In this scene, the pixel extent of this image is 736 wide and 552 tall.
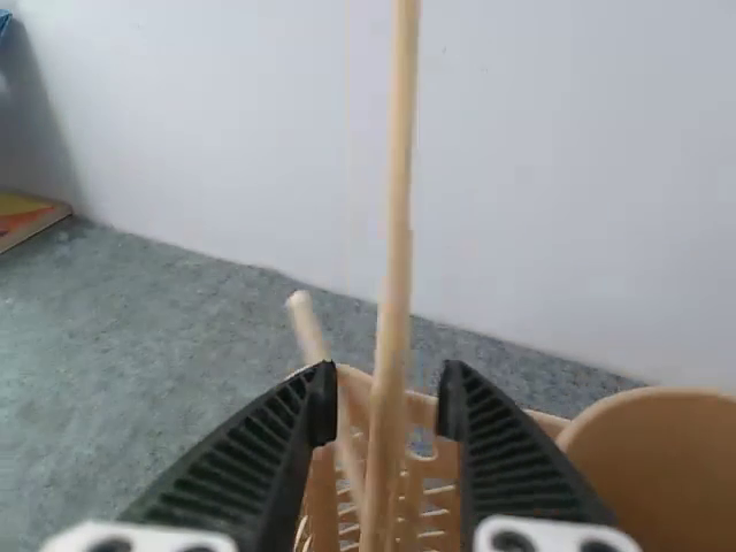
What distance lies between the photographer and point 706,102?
25.7 cm

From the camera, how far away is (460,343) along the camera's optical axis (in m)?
0.378

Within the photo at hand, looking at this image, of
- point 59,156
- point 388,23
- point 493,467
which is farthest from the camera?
point 59,156

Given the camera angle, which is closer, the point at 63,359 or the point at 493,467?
the point at 493,467

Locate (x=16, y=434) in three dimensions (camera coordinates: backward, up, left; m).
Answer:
(-0.308, -0.094, 0.216)

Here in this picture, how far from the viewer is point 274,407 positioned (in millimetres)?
107

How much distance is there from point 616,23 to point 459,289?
193 mm

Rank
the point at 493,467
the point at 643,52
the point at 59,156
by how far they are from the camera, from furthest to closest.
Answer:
the point at 59,156 → the point at 643,52 → the point at 493,467

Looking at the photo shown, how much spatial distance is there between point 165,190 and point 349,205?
0.176 meters

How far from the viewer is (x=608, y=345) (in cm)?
35.7

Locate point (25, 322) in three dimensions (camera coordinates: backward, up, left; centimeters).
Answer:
(-37.9, -3.4, 25.8)

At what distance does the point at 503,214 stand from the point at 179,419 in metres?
0.239

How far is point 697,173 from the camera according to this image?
0.276m

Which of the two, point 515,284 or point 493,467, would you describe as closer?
point 493,467

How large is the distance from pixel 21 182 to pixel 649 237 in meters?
0.559

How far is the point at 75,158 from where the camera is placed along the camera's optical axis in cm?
46.4

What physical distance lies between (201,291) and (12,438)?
15.4 centimetres

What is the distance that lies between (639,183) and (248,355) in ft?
0.876

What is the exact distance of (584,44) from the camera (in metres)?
0.263

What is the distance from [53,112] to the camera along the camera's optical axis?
0.439m

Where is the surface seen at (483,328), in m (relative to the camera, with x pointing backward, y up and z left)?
(-0.389, -0.039, -0.078)

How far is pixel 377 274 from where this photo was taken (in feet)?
1.325

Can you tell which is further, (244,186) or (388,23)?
(244,186)
